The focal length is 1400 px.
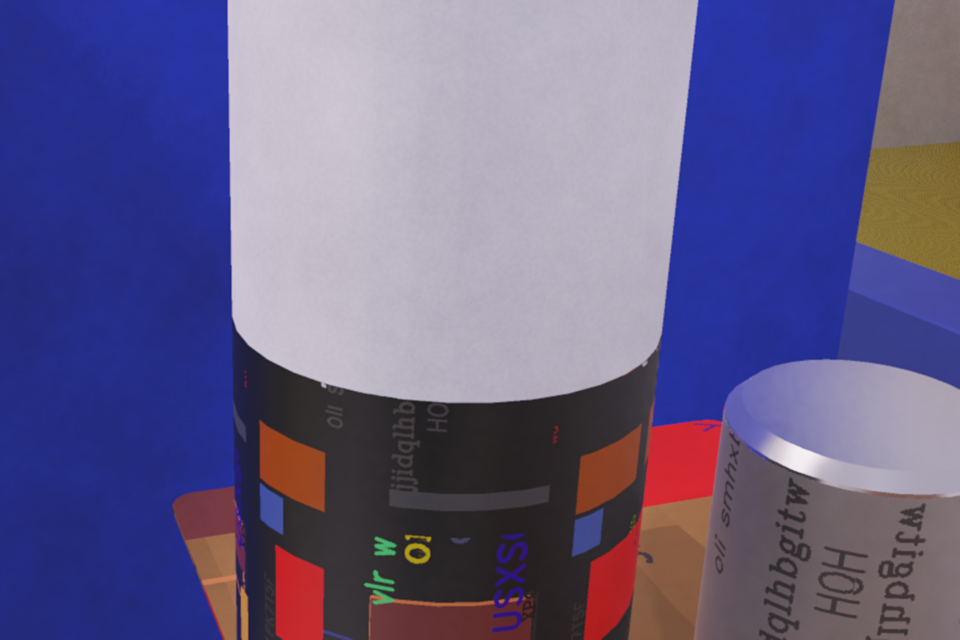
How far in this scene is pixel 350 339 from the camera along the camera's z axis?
0.813ft

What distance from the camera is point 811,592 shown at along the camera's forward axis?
34.4 cm

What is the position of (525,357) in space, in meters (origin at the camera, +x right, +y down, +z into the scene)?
(0.008, 0.007, 0.248)

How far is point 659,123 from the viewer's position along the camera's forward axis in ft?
0.82

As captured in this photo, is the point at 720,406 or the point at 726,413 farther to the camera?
the point at 720,406

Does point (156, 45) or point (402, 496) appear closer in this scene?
point (402, 496)

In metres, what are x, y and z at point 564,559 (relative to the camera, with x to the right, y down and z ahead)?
(0.016, 0.046, 0.269)

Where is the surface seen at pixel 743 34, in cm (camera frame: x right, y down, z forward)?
(15.2, -16.4, 80.3)

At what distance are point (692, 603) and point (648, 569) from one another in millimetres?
24

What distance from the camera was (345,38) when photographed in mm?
229

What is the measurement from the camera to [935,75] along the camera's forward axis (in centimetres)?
449.0

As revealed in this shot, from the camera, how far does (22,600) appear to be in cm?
64.8

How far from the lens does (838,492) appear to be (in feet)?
1.09

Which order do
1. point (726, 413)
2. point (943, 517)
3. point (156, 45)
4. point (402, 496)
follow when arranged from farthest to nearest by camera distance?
1. point (156, 45)
2. point (726, 413)
3. point (943, 517)
4. point (402, 496)

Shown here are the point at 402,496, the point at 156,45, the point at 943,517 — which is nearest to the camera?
the point at 402,496

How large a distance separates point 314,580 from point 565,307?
2.92 inches

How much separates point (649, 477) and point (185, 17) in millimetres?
277

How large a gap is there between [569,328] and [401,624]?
0.07 m

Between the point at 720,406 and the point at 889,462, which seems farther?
the point at 720,406

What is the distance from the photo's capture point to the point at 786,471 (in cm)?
33.9

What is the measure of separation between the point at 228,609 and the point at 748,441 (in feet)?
0.64

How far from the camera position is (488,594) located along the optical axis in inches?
10.42

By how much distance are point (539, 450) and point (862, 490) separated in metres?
0.11
